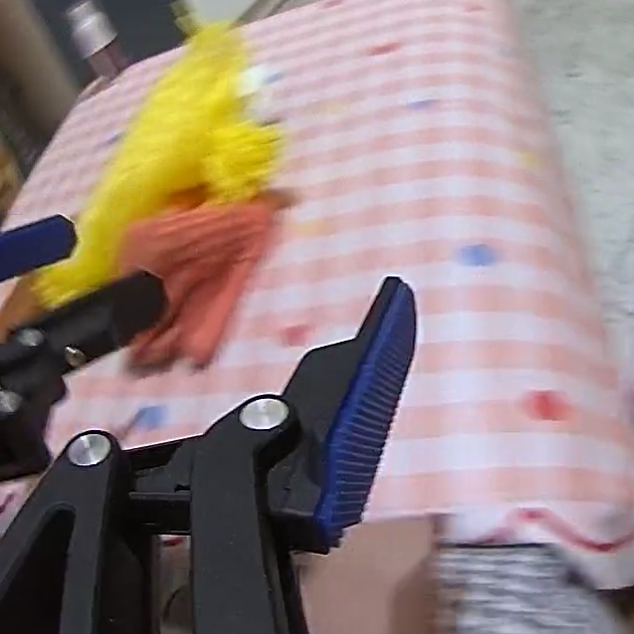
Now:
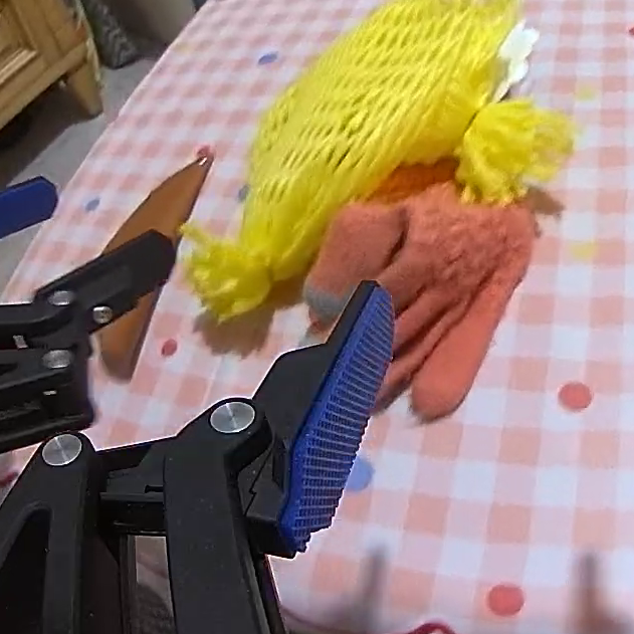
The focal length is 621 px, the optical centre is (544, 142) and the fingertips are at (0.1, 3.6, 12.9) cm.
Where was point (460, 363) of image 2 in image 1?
[211, 325]
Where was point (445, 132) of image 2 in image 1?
[195, 158]
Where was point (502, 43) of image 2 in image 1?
[237, 84]
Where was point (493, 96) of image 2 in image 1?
[233, 125]
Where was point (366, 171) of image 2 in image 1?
[143, 198]
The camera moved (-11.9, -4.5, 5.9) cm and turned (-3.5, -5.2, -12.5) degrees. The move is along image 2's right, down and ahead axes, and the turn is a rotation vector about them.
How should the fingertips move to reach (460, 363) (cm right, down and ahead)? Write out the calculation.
In image 1: (211, 325)
Lens distortion: too large to triangulate
Depth ≈ 22.5 cm
Right of the camera ≈ -3.2 cm
Down from the camera ≈ 8.4 cm
Offset = (right, down, depth) - fingertips = (-3.2, 8.4, 22.5) - (0.1, 3.6, 12.9) = (-3.3, 4.8, 9.6) cm
Between the fingers? no
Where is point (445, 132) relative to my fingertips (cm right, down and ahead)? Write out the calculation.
In image 1: (195, 158)
Lens distortion: too large to triangulate
Depth ≈ 26.9 cm
Right of the camera = (x - centre x) * depth / focal length = (445 - 544) * 26.9 / 621 = -4.3 cm
Down from the camera = (y - centre y) * depth / focal length = (132 - 142) * 26.9 / 621 = -0.4 cm
Offset = (right, down, depth) - fingertips = (-4.3, -0.4, 26.9) - (0.1, 3.6, 12.9) = (-4.4, -4.0, 14.0) cm
Between the fingers? no
